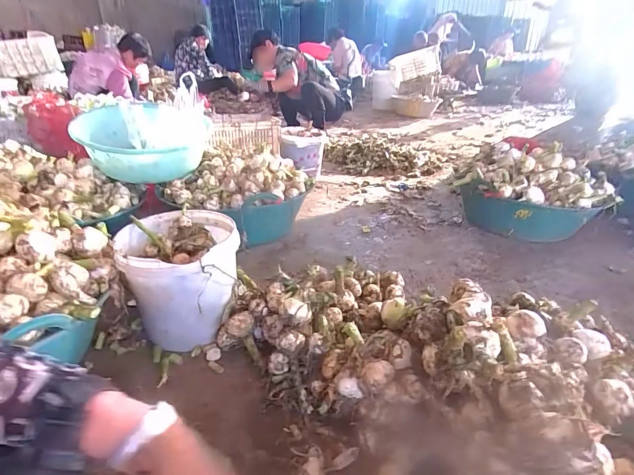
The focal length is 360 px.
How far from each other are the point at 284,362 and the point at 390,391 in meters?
0.205

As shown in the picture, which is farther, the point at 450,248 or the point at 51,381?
the point at 450,248

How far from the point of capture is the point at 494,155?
137.5cm

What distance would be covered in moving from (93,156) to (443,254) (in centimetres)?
111.8

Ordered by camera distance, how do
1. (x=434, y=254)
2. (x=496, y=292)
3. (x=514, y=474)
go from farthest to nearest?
(x=434, y=254)
(x=496, y=292)
(x=514, y=474)

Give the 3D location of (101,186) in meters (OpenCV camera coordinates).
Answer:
(-0.637, -0.150, 1.053)

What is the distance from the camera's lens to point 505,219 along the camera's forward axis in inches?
49.18

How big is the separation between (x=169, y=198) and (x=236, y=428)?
2.439ft

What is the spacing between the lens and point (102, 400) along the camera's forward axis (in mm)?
308

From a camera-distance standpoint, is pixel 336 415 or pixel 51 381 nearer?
pixel 51 381

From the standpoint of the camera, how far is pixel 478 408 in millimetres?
476

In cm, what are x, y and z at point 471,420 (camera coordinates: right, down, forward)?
(20.8, 24.6, 47.9)

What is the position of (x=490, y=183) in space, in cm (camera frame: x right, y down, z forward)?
(59.2, -18.3, 121.6)

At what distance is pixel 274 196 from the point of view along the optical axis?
1087mm

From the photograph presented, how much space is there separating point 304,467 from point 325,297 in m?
0.295

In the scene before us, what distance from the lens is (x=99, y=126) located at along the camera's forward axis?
1184mm

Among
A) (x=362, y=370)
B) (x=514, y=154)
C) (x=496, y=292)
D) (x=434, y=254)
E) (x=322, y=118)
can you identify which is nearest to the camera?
(x=362, y=370)

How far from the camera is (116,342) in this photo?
0.776m

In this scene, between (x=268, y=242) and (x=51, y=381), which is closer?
(x=51, y=381)

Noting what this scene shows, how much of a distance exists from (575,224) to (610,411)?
2.798ft

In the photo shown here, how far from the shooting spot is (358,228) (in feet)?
4.446

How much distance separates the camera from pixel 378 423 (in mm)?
561

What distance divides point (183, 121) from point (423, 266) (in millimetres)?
950
